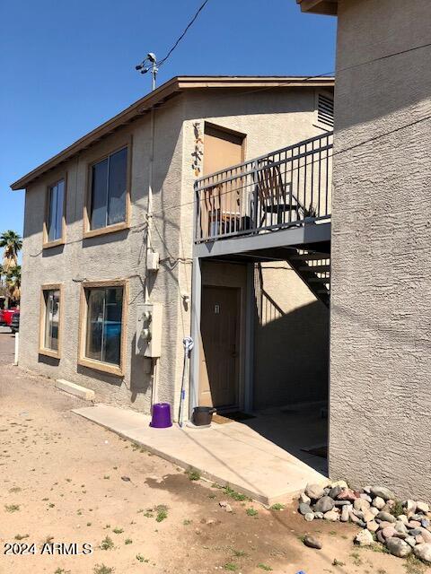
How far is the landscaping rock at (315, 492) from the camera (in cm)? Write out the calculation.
Opposite edges: (304, 492), (324, 492)
Actual size ~ 21.4 cm
Size in the image = 324 - 304 = 20 px
Focal length ~ 460 px
Distance from the camera = focal length * actual size / size in the image = 460 * 21.4 / 20 = 492.2 cm
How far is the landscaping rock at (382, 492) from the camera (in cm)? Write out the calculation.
Opposite edges: (370, 488), (394, 497)
Actual size ~ 25.5 cm
Size in the image = sqrt((394 - 370)**2 + (497 - 488)**2) = 26 px
Distance from the camera = focal length * actual size / size in the image = 460 * 25.5 / 26 = 451.2 cm
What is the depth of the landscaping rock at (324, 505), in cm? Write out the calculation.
Opposite edges: (314, 505), (334, 505)
Actual size ~ 20.5 cm
Size in the image = 334 - 314 = 20 px
Distance from the camera = focal length * actual size / size in the image = 460 * 20.5 / 20 = 471.5 cm
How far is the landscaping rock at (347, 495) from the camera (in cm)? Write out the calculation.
Opposite edges: (339, 493), (358, 496)
Actual size ~ 19.3 cm
Size in the image = sqrt((358 - 339)**2 + (496 - 493)**2) = 19 px
Distance from the camera = focal length * actual size / size in the image = 460 * 19.3 / 19 = 467.3 cm
